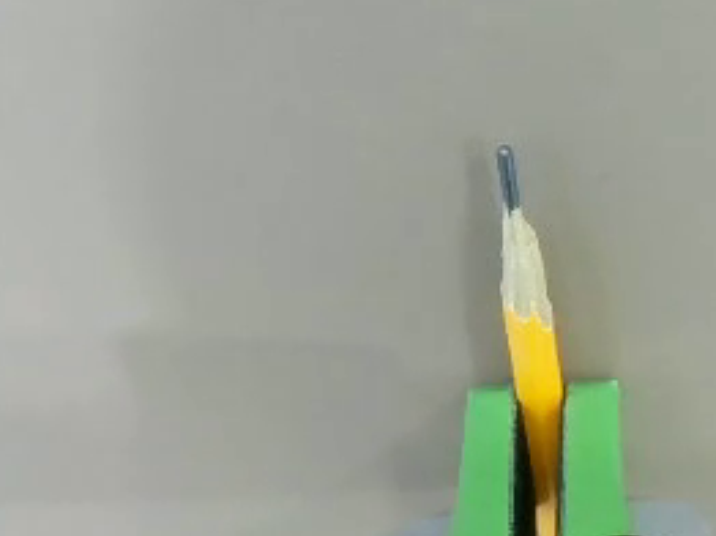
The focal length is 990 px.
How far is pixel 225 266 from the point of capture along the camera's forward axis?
15.7 cm

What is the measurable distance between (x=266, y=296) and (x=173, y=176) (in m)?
0.02

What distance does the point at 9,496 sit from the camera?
0.627ft

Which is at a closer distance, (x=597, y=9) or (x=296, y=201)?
(x=597, y=9)

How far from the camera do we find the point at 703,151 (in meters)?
0.14

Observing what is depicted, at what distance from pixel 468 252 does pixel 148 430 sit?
69mm

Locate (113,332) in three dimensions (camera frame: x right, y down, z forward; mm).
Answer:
(-42, 11, 167)

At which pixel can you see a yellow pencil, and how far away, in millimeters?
(531, 326), 146 millimeters

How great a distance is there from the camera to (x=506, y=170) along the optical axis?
0.456 feet

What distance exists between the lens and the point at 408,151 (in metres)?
0.14

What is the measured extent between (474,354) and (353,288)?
0.02 meters

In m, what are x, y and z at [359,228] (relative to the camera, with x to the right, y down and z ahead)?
(0.000, -0.006, 0.150)

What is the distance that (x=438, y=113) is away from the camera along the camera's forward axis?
13.9 centimetres

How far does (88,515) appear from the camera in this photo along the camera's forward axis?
0.19 metres

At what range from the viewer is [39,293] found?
167 mm

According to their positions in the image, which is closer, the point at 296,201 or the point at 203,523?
the point at 296,201

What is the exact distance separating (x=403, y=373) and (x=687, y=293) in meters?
0.05
